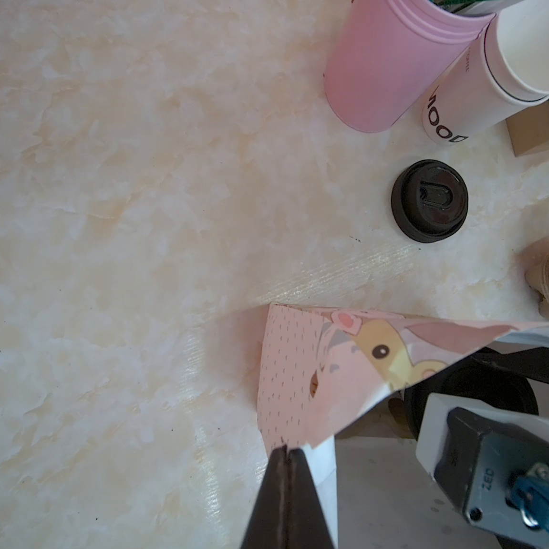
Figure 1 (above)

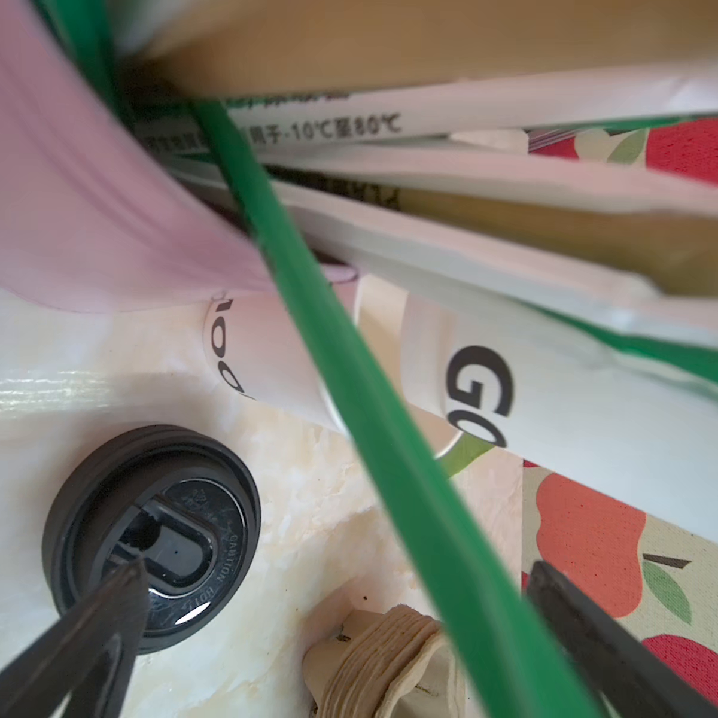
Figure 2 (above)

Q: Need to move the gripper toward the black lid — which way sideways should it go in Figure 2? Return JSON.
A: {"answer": "left"}
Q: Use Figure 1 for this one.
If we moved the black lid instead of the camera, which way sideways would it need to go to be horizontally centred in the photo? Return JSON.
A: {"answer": "left"}
